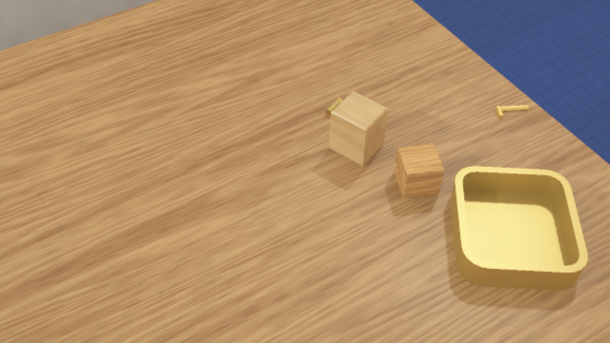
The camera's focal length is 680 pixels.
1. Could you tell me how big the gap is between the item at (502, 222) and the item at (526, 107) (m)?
around 0.096 m
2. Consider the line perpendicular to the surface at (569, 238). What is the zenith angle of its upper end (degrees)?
around 89°
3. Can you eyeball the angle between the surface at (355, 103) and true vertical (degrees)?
around 90°
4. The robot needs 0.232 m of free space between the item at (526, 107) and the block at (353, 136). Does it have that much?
no
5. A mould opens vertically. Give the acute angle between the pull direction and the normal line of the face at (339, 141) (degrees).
around 90°
